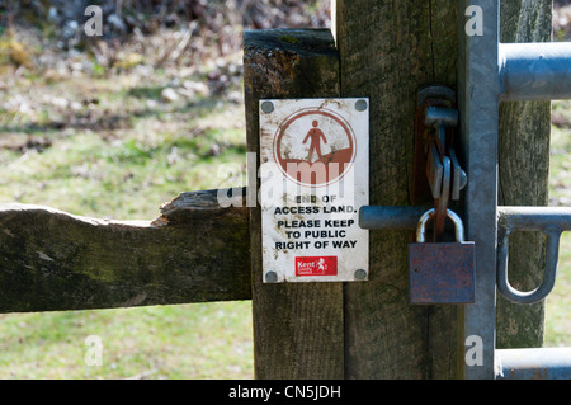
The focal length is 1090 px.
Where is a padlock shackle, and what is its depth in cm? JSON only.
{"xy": [430, 216], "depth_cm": 92.8}
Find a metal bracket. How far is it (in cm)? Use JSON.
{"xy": [437, 152], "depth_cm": 93.5}
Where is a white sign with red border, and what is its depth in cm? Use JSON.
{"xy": [314, 189], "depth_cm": 99.5}
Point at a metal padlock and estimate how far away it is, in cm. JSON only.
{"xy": [442, 265], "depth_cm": 91.3}
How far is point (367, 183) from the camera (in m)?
0.999
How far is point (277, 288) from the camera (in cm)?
102.3
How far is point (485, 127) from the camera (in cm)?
90.9
